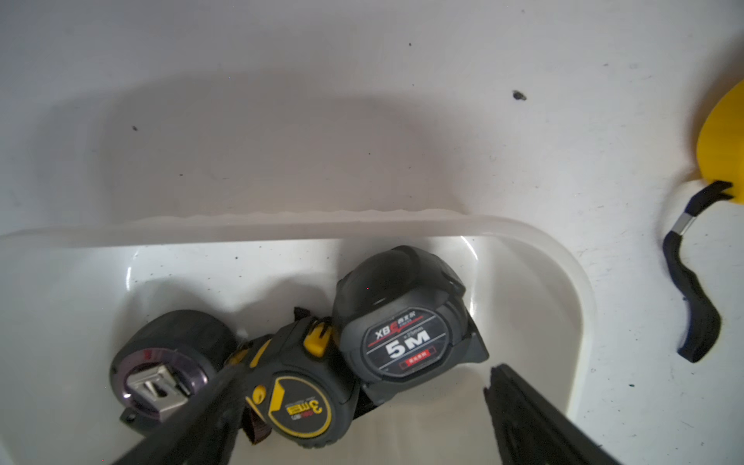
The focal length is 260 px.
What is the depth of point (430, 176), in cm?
14.8
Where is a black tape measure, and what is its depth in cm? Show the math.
Pixel: (407, 333)
Edge pixels: (338, 346), (464, 293)
Apparent span = sqrt((464 - 338)^2 + (346 - 293)^2) = 137 px
Actual span ≈ 6.5 cm
Depth = focal length * actual span / apparent span = 260 * 6.5 / 137 = 12.3 cm
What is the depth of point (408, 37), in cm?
13.0
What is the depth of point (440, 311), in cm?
11.9
